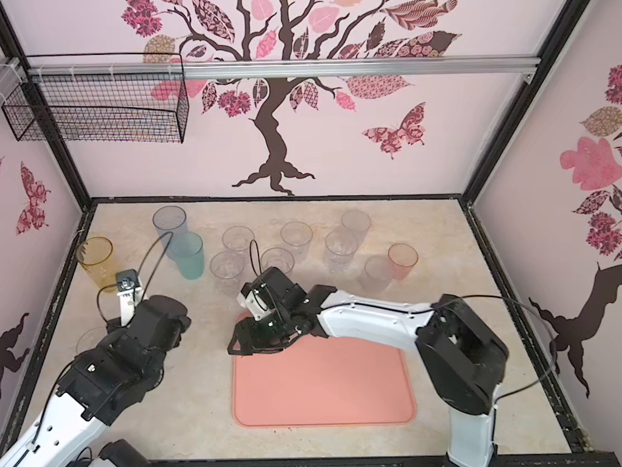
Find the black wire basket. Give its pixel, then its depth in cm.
(153, 108), 81.5 cm
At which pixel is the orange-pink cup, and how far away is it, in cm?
(403, 257), 100.6 cm
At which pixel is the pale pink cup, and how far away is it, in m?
(378, 269), 0.988 m
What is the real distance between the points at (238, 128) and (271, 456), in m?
0.785
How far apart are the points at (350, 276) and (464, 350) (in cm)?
53.7
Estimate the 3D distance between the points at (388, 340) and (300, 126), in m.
0.697
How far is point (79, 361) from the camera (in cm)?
51.0
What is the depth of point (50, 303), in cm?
106.8
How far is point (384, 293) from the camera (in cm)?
101.8
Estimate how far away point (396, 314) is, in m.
0.558
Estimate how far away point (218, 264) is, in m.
1.004
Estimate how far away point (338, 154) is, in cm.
117.8
